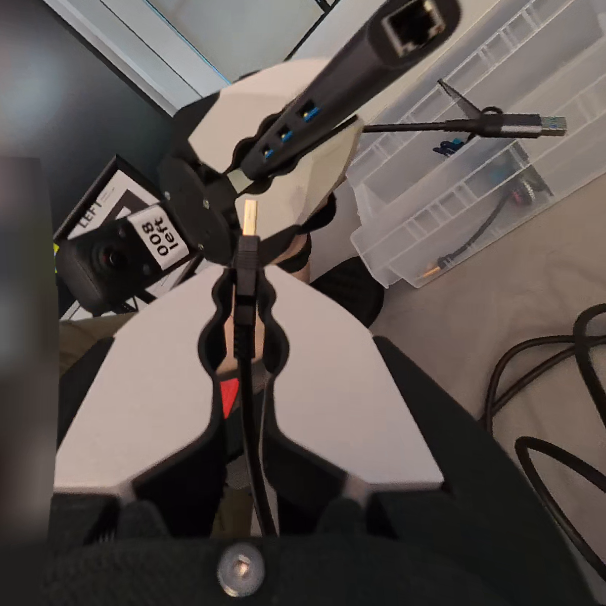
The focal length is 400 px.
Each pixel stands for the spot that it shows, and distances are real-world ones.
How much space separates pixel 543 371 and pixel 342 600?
0.272 m

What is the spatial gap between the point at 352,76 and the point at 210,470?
99 millimetres

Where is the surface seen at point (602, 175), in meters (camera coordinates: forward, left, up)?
(0.348, -0.228, 0.100)

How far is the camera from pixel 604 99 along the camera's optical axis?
1.002 ft

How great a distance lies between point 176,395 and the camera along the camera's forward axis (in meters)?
0.077

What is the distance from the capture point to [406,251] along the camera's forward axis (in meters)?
0.385

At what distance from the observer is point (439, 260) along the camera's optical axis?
1.302 feet

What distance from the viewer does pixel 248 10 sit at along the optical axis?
7.756 ft

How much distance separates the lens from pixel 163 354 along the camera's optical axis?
87 mm

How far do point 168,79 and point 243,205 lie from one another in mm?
2755

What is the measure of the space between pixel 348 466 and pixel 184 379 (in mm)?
36

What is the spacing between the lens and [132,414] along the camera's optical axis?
7.2 cm

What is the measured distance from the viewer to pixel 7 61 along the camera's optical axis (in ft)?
3.824

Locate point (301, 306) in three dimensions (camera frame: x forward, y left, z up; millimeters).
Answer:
(108, 2, -1)

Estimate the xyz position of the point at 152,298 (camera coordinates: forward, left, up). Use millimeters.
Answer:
(835, 338, 9)

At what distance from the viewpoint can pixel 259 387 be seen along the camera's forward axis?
533mm
